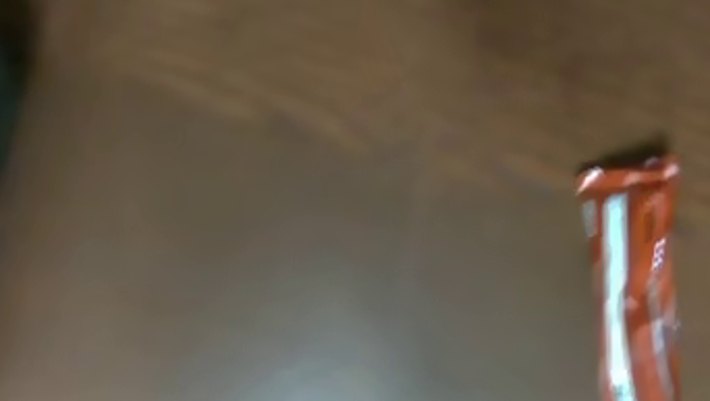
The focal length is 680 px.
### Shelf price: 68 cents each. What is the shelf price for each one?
68 cents

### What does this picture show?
A blurry close view of a brown surface with a shiny orange-red wrapped packet lying on it at the right.

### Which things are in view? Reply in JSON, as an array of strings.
["shiny orange-red wrapped packet", "brown surface"]

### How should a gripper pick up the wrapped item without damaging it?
Grip it gently across its narrow width, without squeezing hard enough to crush what's inside.

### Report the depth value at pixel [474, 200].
Looks like 363 millimetres.

